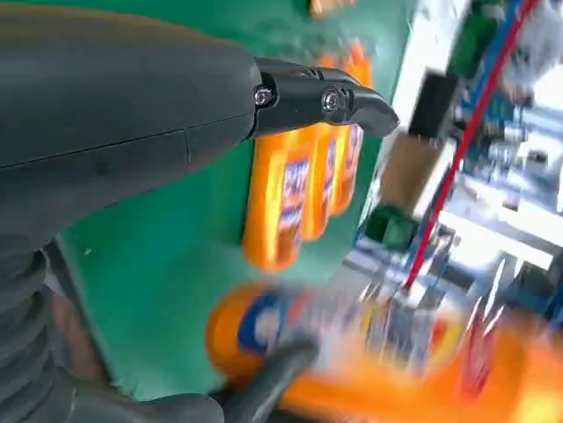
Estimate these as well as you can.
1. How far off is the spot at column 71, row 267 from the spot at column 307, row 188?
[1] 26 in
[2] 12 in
[2] 12 in
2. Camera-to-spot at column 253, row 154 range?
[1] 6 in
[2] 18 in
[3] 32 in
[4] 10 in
[2] 18 in
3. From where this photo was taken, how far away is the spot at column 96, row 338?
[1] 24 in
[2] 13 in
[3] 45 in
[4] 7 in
[2] 13 in
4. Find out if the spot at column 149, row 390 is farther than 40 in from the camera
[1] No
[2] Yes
[1] No
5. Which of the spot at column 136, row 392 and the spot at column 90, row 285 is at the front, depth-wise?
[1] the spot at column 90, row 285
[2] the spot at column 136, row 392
[1] the spot at column 90, row 285
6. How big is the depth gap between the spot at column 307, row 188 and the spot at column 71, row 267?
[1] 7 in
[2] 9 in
[2] 9 in
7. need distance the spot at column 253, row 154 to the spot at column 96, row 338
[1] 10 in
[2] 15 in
[1] 10 in
